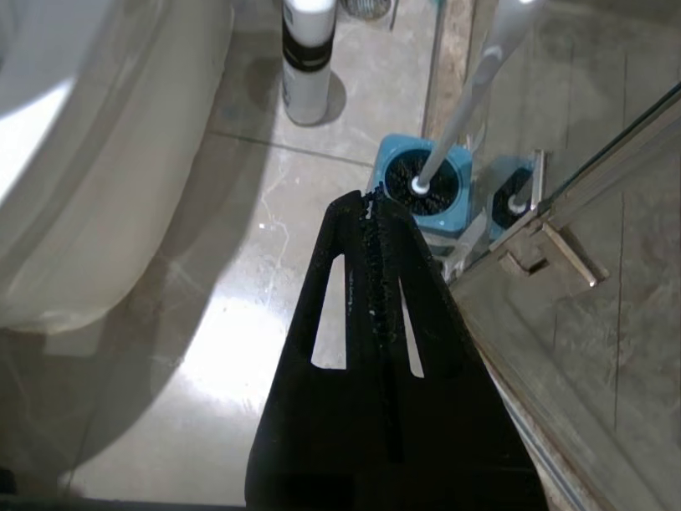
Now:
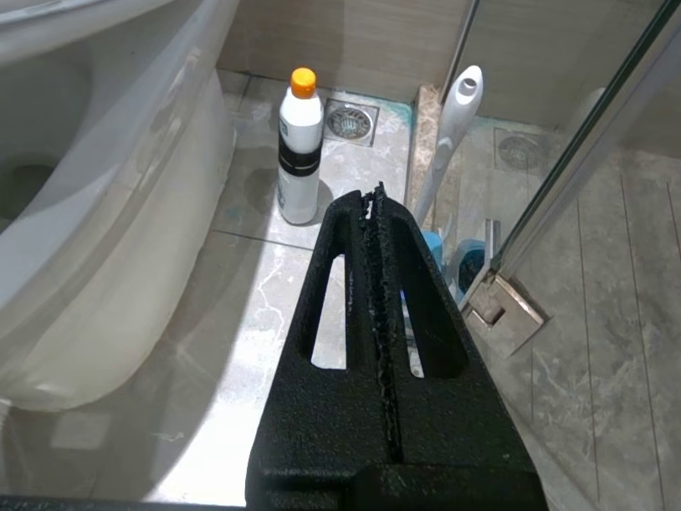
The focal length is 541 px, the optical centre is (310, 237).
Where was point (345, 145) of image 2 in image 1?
[361, 29]
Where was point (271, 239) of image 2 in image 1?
[275, 142]
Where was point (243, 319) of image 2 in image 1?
[245, 234]
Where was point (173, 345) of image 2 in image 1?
[168, 263]
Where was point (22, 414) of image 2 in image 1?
[11, 335]
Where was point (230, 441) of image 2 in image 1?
[233, 364]
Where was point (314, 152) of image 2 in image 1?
[324, 45]
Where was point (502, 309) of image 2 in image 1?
[545, 260]
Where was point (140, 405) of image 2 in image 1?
[136, 326]
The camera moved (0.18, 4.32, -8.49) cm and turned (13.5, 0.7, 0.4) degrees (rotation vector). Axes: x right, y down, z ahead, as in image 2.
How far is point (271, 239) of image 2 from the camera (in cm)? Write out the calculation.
Match in image 1: (275, 142)
Lens distortion: small
Without the rotation = (275, 142) rotated by (-13.5, -0.7, -0.4) degrees = (269, 271)
Parallax in y = 271 - 239 = 32 px
Pixels from centre = 271 - 237 = 34 px
Depth = (focal length × move down - pixels from centre × move ahead) / parallax = (541 × 4.32 - 34 × (-8.49)) / 32 = (2337.12 - (-288.66)) / 32 = 2625.78 / 32 = 82.1 cm
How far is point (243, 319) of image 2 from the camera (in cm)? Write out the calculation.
Match in image 1: (245, 234)
Lens distortion: small
Without the rotation = (245, 234) rotated by (-13.5, -0.7, -0.4) degrees = (237, 364)
Parallax in y = 364 - 319 = 45 px
Pixels from centre = 364 - 237 = 127 px
Depth = (focal length × move down - pixels from centre × move ahead) / parallax = (541 × 4.32 - 127 × (-8.49)) / 45 = (2337.12 - (-1078.23)) / 45 = 3415.35 / 45 = 75.9 cm
